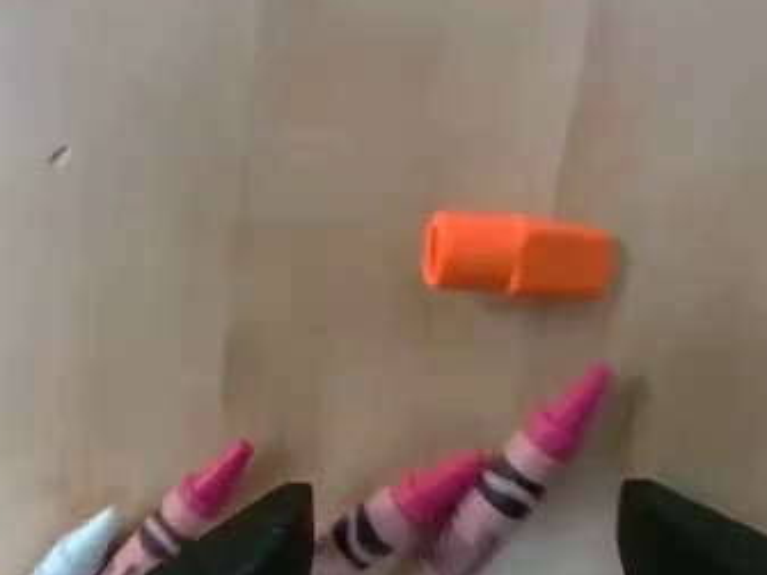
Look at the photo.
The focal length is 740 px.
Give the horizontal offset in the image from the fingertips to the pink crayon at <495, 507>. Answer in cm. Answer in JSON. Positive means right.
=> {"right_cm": 0.3}
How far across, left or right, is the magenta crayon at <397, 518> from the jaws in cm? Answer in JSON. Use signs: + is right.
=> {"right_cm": -1.1}
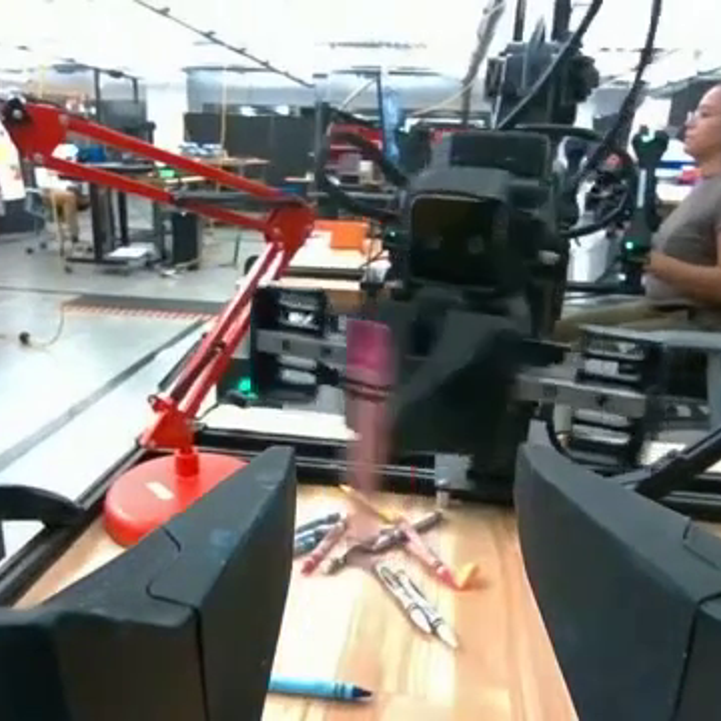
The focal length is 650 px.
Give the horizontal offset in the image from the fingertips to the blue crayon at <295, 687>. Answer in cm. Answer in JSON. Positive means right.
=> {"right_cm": -4.5}
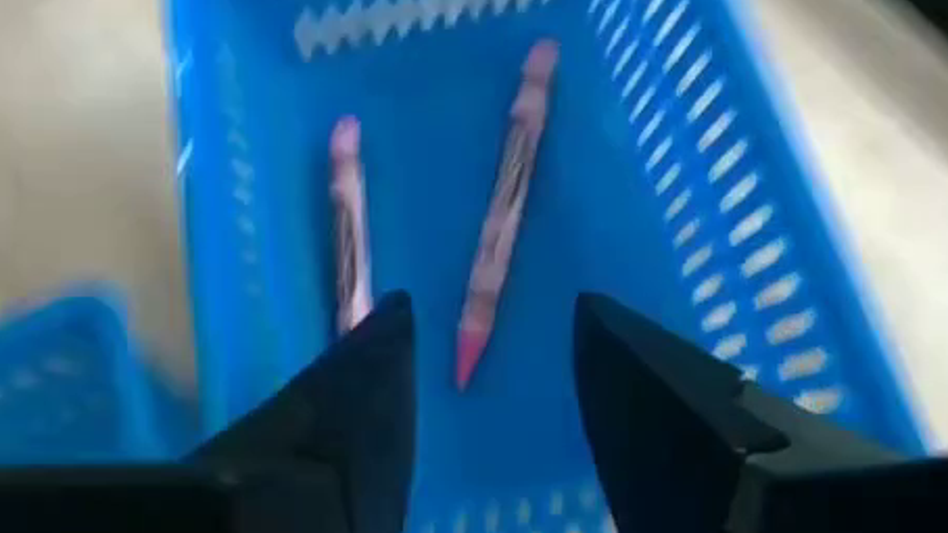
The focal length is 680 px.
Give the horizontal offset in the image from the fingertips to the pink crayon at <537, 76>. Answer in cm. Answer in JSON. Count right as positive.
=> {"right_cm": 1.6}
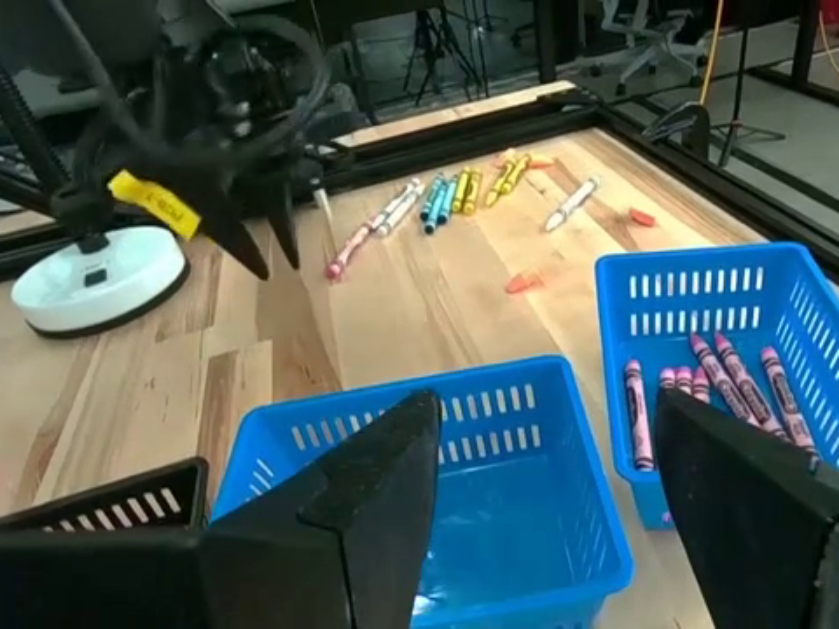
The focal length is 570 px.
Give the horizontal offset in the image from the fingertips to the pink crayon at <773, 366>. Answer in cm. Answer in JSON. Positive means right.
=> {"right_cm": 13.7}
